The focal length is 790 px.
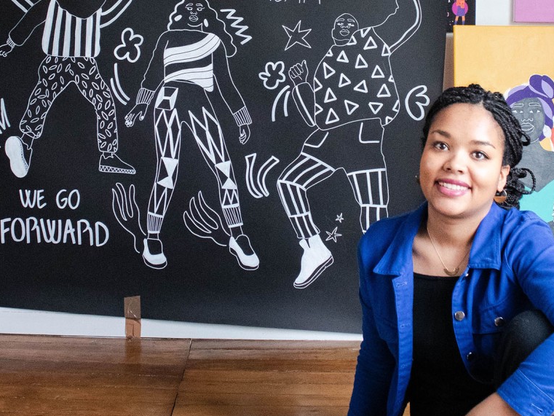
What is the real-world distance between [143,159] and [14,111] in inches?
19.5

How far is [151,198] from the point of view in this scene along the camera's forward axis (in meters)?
2.89

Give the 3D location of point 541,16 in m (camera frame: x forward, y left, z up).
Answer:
(2.70, -0.91, 0.66)

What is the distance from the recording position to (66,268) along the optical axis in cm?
296

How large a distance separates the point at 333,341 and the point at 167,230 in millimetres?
739

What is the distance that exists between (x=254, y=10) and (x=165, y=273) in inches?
39.5

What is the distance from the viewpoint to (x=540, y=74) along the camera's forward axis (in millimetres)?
2664

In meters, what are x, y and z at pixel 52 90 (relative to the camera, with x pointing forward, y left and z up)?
(2.86, 0.81, 0.42)

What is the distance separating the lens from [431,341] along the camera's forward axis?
181 cm

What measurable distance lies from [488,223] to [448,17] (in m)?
1.20

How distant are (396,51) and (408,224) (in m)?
1.04

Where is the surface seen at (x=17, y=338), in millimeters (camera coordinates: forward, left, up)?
(3023, 978, -491)

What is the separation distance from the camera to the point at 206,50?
2.79m

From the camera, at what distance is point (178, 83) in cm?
282

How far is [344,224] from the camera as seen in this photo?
286cm

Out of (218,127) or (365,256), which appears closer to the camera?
(365,256)

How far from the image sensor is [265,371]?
2758 mm

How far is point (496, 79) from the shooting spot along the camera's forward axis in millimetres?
2671

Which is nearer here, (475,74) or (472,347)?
(472,347)

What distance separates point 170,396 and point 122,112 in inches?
39.9

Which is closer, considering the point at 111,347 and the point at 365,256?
the point at 365,256
